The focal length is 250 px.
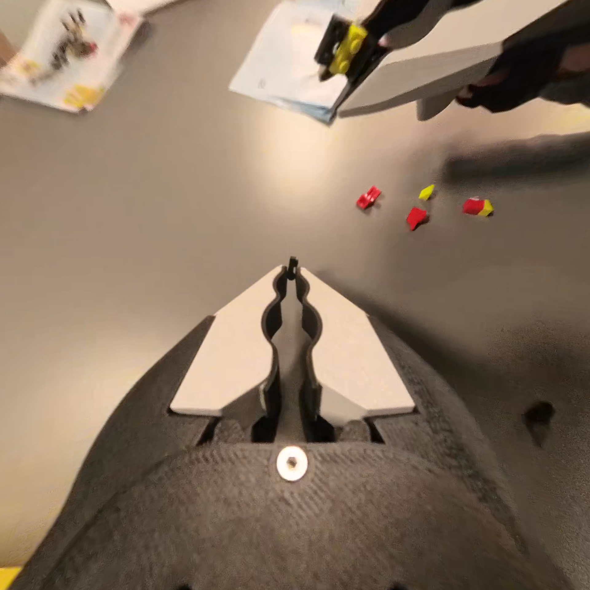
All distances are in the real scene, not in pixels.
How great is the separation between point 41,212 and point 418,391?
0.279 meters

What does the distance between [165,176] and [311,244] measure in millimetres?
134

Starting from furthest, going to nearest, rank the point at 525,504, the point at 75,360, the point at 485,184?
the point at 485,184, the point at 75,360, the point at 525,504

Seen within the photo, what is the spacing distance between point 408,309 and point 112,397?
0.628 feet

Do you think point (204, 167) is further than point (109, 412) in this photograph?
Yes

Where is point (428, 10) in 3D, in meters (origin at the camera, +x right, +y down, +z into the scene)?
(0.066, -0.139, 0.122)

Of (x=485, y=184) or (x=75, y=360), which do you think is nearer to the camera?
(x=75, y=360)

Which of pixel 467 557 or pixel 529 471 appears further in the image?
pixel 529 471

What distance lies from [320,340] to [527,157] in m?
0.241

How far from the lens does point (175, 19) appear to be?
26.9 cm

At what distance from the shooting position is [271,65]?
0.764 ft

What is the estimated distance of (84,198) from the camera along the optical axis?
0.645ft

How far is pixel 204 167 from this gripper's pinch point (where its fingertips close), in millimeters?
127

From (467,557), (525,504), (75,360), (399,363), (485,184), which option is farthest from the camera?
(485,184)

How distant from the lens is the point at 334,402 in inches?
2.69

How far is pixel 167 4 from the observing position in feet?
0.914

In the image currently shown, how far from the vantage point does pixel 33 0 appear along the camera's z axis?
0.944 ft

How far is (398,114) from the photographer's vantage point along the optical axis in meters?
0.215

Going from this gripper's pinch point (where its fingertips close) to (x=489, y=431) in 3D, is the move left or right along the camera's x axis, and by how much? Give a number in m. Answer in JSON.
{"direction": "right", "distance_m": 0.108}

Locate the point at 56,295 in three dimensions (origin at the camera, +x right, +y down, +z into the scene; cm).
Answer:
(-16.5, 0.1, 17.1)

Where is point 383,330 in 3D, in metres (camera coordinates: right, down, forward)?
(0.032, 0.013, 0.090)

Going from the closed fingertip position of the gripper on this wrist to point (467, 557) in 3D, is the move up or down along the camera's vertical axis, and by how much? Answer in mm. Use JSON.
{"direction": "down", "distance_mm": 57}

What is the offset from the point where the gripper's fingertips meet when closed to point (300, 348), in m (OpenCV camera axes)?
(0.003, 0.048, 0.003)

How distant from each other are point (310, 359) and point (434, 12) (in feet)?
0.592

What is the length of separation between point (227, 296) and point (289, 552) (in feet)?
0.464

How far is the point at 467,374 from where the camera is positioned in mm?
148

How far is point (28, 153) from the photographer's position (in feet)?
0.700
